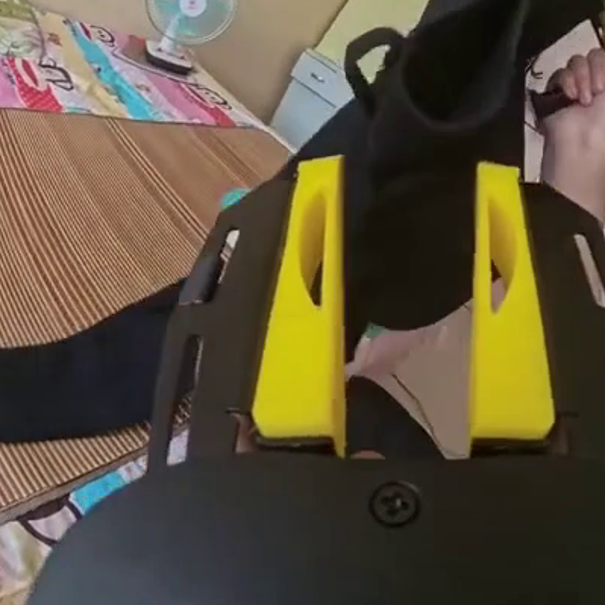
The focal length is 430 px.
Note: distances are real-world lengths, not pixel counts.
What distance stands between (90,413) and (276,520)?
56.3 centimetres

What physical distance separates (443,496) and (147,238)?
2.870 ft

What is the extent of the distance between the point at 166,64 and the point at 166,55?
0.242ft

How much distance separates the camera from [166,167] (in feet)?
3.539

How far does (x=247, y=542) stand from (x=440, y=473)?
0.028 metres

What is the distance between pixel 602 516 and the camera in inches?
1.86

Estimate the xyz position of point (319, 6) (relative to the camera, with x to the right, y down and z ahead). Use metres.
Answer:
(0.018, -1.800, 2.245)

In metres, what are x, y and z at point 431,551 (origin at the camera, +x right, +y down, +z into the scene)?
(0.014, 0.033, 0.051)

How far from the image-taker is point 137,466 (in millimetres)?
519

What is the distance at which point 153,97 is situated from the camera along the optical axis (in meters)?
1.357

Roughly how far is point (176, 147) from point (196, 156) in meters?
0.063

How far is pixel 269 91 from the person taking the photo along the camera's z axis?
2.540m

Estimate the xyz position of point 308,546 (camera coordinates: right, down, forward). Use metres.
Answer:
(-0.001, 0.033, 0.055)

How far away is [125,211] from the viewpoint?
2.864 feet

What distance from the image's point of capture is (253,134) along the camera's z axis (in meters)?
1.521

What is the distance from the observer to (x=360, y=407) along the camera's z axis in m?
0.838

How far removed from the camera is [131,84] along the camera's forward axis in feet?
4.417

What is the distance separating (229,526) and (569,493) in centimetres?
4.6
